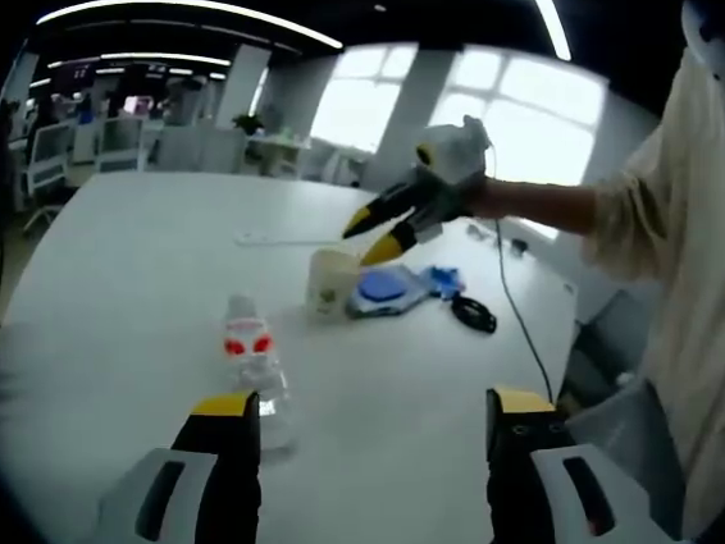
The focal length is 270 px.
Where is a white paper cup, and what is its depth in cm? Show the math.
Location: (334, 269)
Edge pixels: (327, 321), (337, 251)
Apparent size = sqrt((337 - 327)^2 + (321 - 251)^2) = 71 px
True size: about 9.7 cm
Distance from the camera = focal length * true size / apparent size = 270 * 9.7 / 71 = 36.9 cm
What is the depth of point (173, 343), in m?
0.236
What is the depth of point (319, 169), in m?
3.021
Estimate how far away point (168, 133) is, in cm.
86.3
